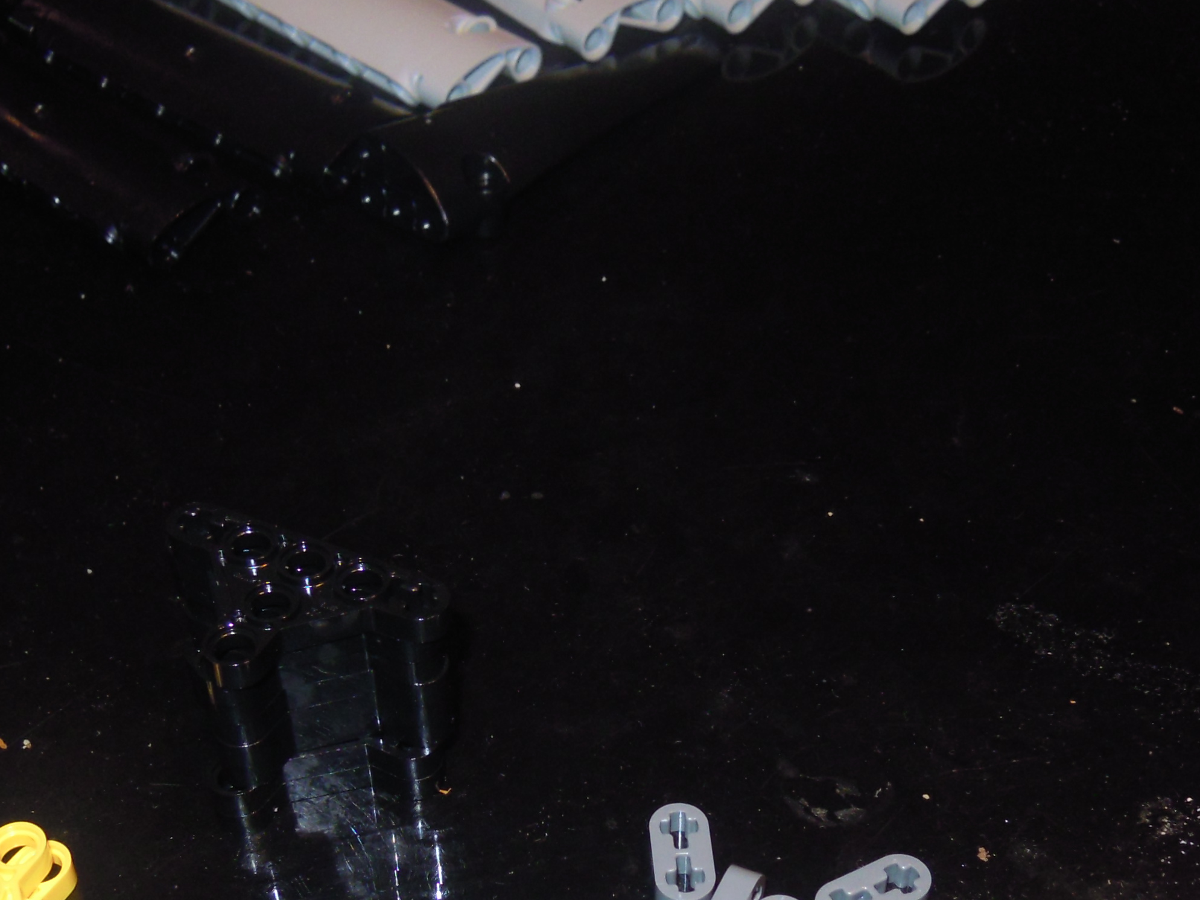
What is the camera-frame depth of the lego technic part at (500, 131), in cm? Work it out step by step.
Opposite edges: (340, 184), (716, 56)
Physical size across the line of sight ≈ 7.5 cm
Size in the image = √((716 - 340)² + (184 - 56)²) = 397 px
Focal length ≈ 1950 px
Distance from the camera = focal length × physical size / size in the image = 1950 × 7.5 / 397 = 36.8 cm
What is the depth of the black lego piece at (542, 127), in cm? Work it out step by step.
Opposite edges: (342, 186), (715, 55)
Physical size across the line of sight ≈ 7.4 cm
Size in the image = √((715 - 342)² + (186 - 55)²) = 395 px
Distance from the camera = focal length × physical size / size in the image = 1950 × 7.4 / 395 = 36.5 cm
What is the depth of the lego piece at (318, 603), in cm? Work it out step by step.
Opposite edges: (193, 649), (455, 649)
Physical size across the line of sight ≈ 3.4 cm
Size in the image = 455 - 193 = 262 px
Distance from the camera = focal length × physical size / size in the image = 1950 × 3.4 / 262 = 25.3 cm
